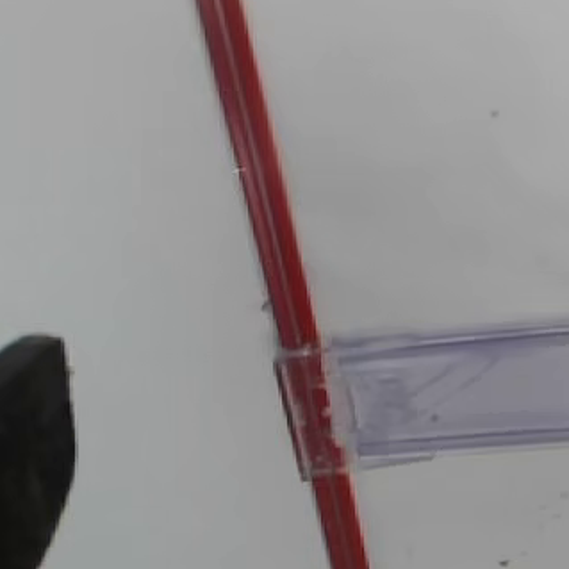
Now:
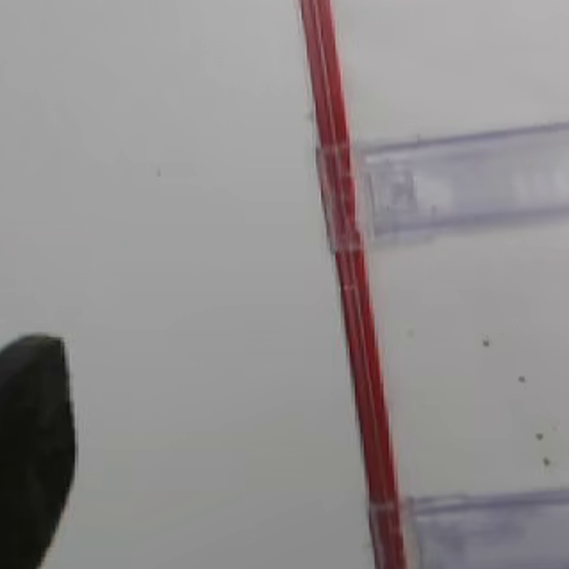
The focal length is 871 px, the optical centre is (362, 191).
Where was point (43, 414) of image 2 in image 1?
on the gripper
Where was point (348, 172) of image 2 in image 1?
[320, 382]
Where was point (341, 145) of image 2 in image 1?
[309, 350]
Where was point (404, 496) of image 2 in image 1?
out of view
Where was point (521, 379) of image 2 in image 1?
out of view
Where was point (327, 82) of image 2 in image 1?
[284, 275]
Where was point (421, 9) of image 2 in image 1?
[410, 183]
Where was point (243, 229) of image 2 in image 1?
[187, 445]
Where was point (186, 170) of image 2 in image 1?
[104, 379]
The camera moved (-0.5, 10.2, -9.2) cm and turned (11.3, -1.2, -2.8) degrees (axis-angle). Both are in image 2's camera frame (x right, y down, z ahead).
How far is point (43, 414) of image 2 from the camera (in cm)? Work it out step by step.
Same point in image 1: it moves with the camera, so can't triangulate
Depth ≈ 9.7 cm
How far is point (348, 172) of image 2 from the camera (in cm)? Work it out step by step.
Same point in image 1: (320, 382)
Lens distortion: small
Without the rotation = (320, 382) rotated by (-11.3, 1.2, 2.8) degrees = (322, 570)
Disparity in y = 570 - 172 = 398 px
Pixels from centre = 570 - 191 = 379 px
Depth = (focal length × move down - pixels from centre × move ahead) / disparity = (871 × 10.2 - 379 × (-9.2)) / 398 = (8884.2 - (-3486.8)) / 398 = 12371 / 398 = 31.1 cm
